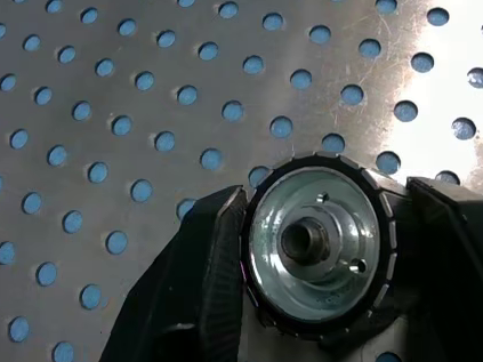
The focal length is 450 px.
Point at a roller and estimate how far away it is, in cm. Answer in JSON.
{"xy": [315, 251], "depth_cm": 9.2}
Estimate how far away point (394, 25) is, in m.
0.127
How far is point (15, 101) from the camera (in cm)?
14.2
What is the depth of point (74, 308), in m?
0.117
